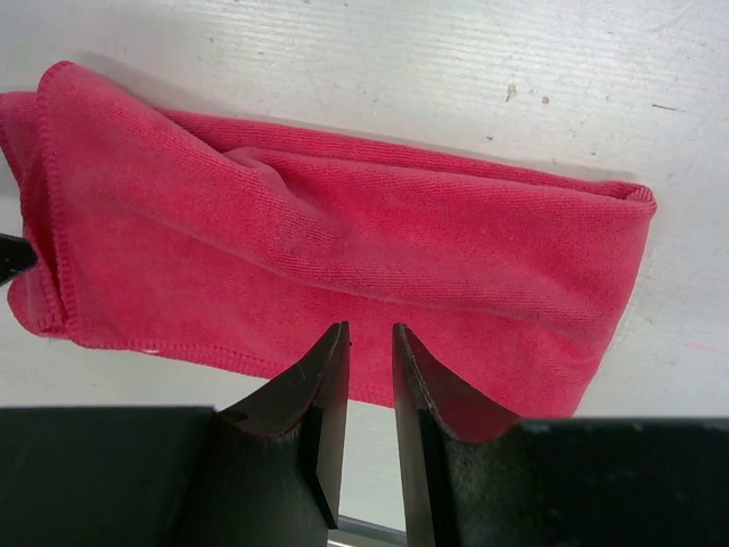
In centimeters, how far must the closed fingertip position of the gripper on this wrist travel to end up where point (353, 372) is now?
10.0

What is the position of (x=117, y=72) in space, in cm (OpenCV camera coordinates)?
(-12.4, -10.1, 21.5)

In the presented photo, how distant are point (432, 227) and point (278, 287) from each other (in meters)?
0.083

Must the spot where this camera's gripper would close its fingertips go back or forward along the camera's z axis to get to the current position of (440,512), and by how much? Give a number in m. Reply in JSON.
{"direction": "back", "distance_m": 0.083}

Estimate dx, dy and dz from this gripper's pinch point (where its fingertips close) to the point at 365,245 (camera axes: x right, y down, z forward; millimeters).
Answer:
(-2, -34, 53)

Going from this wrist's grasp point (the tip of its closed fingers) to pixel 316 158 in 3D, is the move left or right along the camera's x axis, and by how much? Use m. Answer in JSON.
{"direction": "left", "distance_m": 0.025}

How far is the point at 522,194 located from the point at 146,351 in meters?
0.213

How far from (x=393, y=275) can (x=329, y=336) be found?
0.075 meters

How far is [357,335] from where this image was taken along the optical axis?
0.233m

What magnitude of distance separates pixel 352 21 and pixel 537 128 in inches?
3.66

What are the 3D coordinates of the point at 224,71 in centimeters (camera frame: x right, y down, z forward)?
(-6.9, -9.8, 20.7)

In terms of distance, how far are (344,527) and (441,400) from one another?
262 mm

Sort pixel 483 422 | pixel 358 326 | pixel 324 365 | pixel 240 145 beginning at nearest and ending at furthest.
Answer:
pixel 483 422 < pixel 324 365 < pixel 240 145 < pixel 358 326

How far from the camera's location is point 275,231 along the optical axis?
0.186 m

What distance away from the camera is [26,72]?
0.728 feet

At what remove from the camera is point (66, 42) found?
0.214 m

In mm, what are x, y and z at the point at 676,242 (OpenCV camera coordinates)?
(139, -18, 203)

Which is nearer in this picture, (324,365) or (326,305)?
(324,365)

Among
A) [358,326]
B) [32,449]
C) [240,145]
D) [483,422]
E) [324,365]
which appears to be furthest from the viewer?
[358,326]

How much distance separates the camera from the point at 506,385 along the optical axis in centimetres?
22.9

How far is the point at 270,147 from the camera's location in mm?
209

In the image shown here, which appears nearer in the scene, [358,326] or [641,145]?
[641,145]

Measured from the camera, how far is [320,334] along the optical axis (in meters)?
0.234

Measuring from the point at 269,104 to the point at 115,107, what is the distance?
0.065m

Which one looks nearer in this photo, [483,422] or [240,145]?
[483,422]

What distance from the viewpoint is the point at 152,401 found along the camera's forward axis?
0.286 meters

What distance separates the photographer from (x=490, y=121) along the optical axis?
0.198 metres
